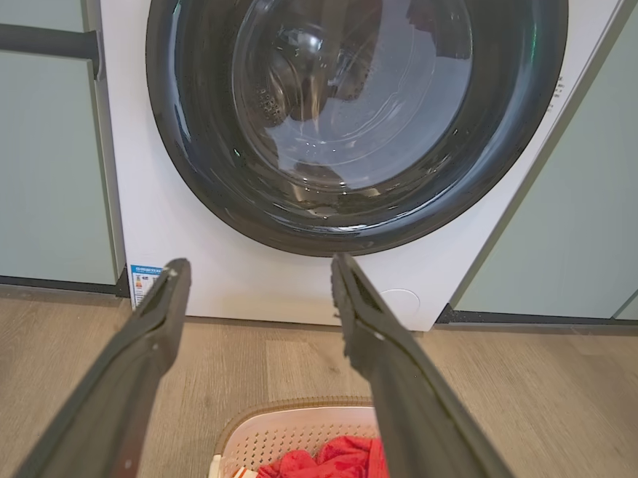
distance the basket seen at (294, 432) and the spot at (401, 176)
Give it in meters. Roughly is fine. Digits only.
0.37

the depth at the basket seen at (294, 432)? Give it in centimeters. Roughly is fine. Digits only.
47

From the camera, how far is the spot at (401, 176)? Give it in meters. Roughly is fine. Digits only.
0.52

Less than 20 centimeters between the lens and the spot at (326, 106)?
No.

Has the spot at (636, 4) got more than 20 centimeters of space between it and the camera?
Yes.

